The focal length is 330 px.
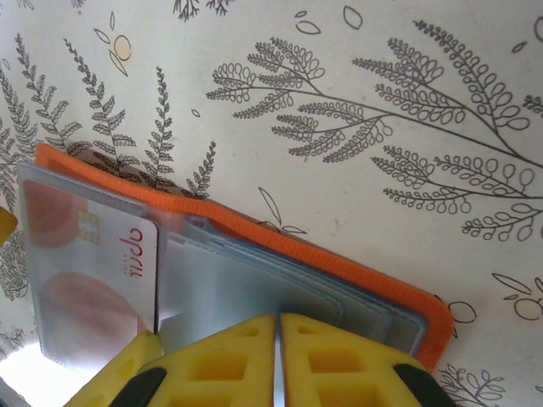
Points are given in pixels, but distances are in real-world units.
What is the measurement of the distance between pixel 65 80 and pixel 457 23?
12.5 centimetres

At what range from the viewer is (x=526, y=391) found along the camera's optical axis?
7.5 cm

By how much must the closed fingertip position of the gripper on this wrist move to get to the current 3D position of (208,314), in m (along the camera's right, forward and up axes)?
(-0.022, 0.011, 0.001)

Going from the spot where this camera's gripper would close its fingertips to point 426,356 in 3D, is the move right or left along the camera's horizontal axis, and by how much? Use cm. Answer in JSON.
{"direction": "right", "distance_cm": 3.7}

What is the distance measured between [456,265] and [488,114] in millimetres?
33

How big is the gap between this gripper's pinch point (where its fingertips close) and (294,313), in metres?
0.009

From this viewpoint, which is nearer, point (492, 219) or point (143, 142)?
point (492, 219)

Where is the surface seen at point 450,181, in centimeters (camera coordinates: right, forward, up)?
(3.8, 7.1, 0.5)

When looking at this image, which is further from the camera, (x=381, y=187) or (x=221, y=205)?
(x=221, y=205)

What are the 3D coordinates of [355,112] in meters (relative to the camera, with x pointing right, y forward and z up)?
(0.019, 0.076, 0.021)

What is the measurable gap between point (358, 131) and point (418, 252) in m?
0.032

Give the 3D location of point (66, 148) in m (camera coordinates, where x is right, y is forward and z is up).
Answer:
(-0.082, 0.129, 0.021)

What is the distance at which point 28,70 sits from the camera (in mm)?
127

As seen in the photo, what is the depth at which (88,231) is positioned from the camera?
11.2 centimetres

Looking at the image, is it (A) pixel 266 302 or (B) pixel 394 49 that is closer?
(B) pixel 394 49

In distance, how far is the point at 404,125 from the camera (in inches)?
2.84

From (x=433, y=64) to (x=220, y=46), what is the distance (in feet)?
0.173

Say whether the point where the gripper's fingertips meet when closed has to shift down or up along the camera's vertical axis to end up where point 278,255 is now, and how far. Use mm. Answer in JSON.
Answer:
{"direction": "up", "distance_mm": 21}

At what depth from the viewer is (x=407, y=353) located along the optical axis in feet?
0.269

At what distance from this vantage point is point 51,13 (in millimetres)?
113

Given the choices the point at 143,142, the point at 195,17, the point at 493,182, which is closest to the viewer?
the point at 493,182

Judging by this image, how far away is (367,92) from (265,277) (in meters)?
0.054

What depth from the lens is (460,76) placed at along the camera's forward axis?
0.213ft

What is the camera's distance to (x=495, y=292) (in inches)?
2.85

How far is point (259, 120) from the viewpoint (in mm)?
88

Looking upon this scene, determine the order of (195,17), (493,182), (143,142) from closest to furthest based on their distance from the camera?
(493,182) < (195,17) < (143,142)

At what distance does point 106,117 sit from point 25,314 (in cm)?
14.7
